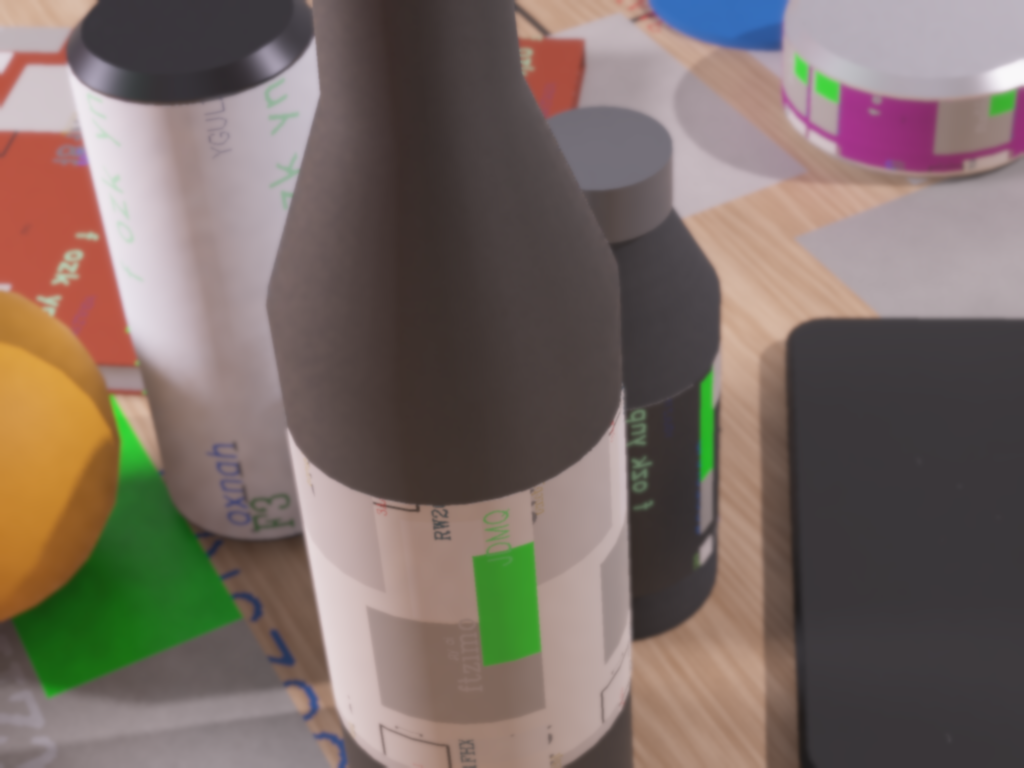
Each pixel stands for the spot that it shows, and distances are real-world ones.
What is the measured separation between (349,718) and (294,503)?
0.100 meters

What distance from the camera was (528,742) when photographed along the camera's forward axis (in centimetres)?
36.9

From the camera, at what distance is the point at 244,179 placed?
414mm

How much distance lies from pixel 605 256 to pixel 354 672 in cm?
9.6

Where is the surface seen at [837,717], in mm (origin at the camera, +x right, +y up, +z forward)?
(70, -72, 424)

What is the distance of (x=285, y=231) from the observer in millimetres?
323

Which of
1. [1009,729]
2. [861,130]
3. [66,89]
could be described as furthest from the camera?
[66,89]

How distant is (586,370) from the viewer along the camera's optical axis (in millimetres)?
323

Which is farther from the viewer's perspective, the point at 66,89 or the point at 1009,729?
the point at 66,89

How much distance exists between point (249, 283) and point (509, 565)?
12.1 centimetres

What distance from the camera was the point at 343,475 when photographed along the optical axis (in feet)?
1.083

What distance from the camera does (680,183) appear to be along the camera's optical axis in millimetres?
591

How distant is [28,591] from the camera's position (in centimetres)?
44.4

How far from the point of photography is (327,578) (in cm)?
35.6

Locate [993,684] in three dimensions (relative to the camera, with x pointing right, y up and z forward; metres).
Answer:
(0.104, -0.065, 0.428)

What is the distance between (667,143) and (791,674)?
128mm

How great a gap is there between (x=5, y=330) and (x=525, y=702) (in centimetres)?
15.5

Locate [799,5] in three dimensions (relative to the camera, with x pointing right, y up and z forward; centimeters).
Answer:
(8.7, 11.4, 59.7)

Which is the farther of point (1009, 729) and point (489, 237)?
point (1009, 729)

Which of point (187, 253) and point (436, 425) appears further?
point (187, 253)

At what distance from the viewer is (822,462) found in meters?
0.484

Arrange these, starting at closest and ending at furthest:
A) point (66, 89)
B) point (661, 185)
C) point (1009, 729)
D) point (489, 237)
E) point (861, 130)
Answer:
point (489, 237)
point (661, 185)
point (1009, 729)
point (861, 130)
point (66, 89)

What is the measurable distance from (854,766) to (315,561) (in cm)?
13.0
